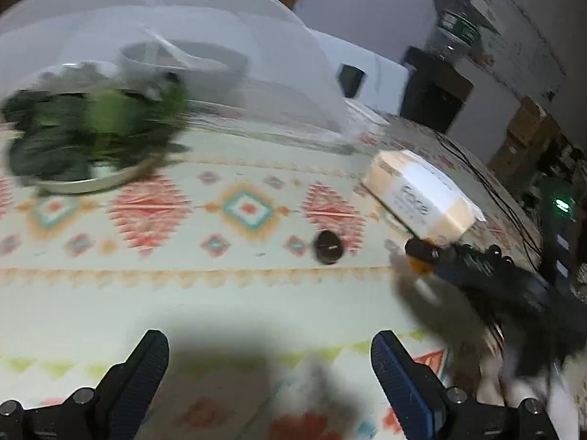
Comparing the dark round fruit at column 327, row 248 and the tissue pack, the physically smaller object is the dark round fruit.
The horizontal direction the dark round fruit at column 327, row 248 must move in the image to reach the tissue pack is right.
